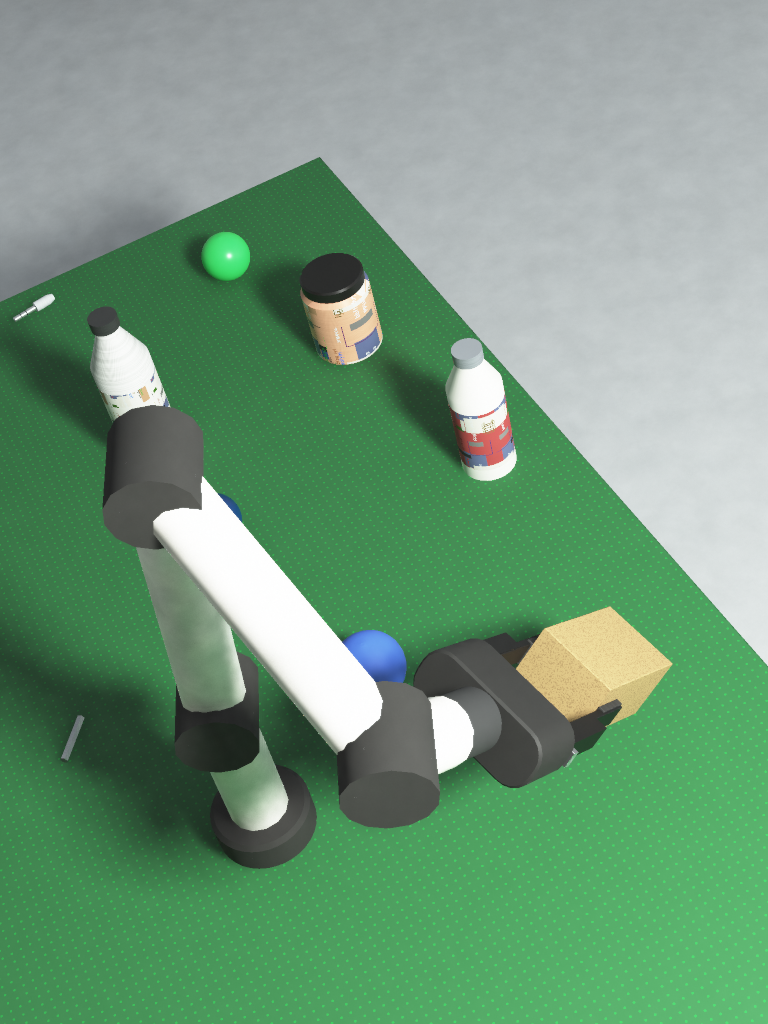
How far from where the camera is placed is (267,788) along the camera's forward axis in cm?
143.4

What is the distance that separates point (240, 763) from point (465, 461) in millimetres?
478

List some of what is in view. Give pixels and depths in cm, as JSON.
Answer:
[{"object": "plug", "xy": [36, 306], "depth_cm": 204.8}, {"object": "jar", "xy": [340, 309], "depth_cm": 182.6}]

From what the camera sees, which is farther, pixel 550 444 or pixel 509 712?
pixel 550 444

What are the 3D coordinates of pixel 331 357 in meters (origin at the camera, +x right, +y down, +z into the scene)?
(-0.057, -0.168, 1.881)

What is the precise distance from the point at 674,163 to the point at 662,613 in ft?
5.468

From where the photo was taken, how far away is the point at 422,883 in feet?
4.727

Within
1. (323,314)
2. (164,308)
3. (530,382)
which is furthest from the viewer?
(530,382)

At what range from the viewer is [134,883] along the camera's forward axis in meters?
1.494

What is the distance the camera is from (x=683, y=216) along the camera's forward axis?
296.5 centimetres

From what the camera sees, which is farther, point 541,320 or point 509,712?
point 541,320

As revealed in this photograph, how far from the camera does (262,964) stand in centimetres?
141.8

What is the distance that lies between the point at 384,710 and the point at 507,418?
1.997 ft

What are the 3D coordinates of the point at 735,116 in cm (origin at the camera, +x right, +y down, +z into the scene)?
(63.7, -71.6, 312.5)

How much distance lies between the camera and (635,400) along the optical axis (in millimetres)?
2690

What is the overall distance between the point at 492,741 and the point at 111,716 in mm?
513

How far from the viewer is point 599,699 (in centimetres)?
133.5

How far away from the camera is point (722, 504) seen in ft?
8.252
